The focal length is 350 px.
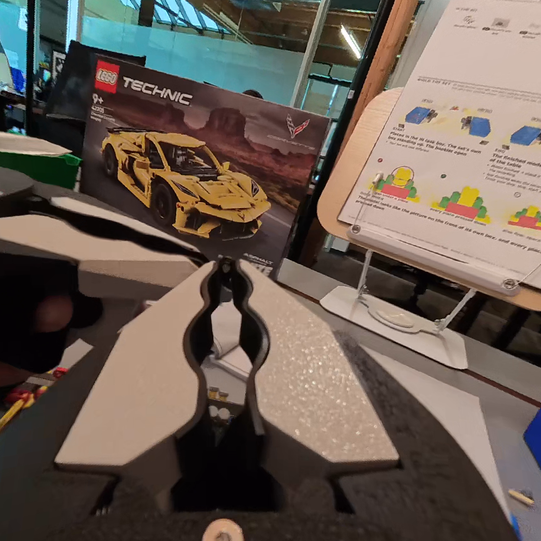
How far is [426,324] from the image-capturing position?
0.640 meters

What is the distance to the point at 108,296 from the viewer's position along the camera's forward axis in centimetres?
13.4

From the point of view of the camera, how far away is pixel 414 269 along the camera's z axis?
2301 mm

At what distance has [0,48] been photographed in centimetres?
288.9

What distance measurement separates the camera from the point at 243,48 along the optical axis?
437.4 centimetres

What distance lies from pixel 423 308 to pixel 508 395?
262.0 centimetres

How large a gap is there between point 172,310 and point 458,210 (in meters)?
0.493

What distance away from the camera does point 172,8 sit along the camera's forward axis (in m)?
4.734

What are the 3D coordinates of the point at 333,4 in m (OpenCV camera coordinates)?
(0.592, -2.680, 3.946)

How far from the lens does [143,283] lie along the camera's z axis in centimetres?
13.7

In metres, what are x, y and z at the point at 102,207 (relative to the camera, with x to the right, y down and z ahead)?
(-0.090, -0.033, 0.180)

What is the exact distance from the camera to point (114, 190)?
1.945 ft

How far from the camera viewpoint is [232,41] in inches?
174.52

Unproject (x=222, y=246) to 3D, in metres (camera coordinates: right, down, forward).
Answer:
(-0.085, -0.036, 0.586)

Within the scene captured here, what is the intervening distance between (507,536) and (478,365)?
57.3cm

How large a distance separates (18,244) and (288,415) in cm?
11.6
